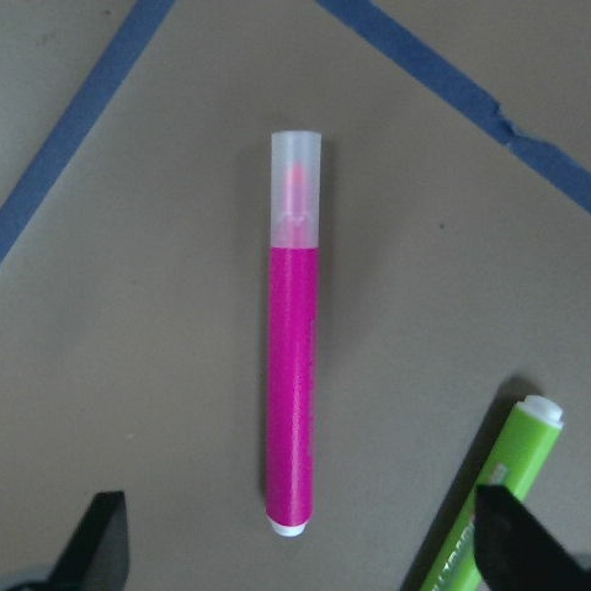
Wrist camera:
Question: If a tool sweeps the pink pen at 289,383 rightward in the camera image, does the pink pen at 289,383 get closer to the green pen at 521,451?
Answer: Yes.

Question: Where would the green pen at 521,451 land, top or bottom, once the image is given a quarter-turn counterclockwise?
Answer: Top.

